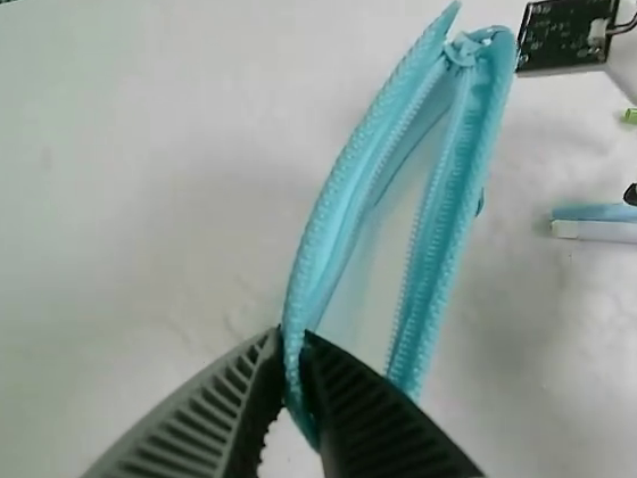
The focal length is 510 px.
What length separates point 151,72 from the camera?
0.417m

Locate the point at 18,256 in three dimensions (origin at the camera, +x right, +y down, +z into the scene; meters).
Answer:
(-0.223, 0.013, 0.382)

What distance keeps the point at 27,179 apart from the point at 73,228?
63mm

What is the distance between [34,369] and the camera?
1.156ft

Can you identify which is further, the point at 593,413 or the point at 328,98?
the point at 328,98

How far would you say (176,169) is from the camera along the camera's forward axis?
38.5cm

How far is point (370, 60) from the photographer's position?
0.387 metres

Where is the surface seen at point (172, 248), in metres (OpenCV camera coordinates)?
(-0.104, 0.007, 0.364)

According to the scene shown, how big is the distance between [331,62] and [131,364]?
10.29 inches

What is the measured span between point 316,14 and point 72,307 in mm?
288

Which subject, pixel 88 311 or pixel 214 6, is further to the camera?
pixel 214 6

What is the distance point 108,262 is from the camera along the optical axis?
36.9cm

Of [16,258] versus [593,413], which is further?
[16,258]

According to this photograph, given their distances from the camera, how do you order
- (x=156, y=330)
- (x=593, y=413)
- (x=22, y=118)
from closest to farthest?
(x=593, y=413) → (x=156, y=330) → (x=22, y=118)

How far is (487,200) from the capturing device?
0.339m

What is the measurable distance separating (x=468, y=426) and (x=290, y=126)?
233mm

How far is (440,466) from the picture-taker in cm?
8.8

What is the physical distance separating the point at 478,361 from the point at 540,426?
4.7cm

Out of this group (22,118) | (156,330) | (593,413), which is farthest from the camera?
(22,118)

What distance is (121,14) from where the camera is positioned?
441 mm

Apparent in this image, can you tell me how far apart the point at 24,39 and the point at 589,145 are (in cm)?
46.2

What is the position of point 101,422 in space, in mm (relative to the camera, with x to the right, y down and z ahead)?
(-140, 119, 333)

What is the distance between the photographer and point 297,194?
362mm
